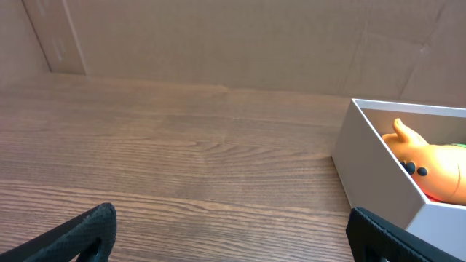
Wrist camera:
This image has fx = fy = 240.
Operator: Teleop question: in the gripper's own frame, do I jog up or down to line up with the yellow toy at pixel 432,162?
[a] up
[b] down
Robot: [b] down
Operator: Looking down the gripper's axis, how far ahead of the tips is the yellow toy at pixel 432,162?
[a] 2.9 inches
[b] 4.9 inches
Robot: [b] 4.9 inches
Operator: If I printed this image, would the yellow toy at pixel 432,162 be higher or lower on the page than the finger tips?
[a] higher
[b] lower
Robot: [a] higher
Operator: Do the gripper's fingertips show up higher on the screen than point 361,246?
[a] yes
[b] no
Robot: [a] yes
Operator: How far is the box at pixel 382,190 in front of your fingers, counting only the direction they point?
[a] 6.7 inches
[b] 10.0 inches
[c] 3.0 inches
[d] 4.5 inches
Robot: [d] 4.5 inches
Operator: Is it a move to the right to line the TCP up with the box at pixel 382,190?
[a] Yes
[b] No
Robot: [a] Yes
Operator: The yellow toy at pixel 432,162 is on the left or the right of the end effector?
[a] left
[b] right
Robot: [b] right
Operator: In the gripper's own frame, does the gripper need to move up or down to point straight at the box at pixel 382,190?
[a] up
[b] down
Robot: [b] down
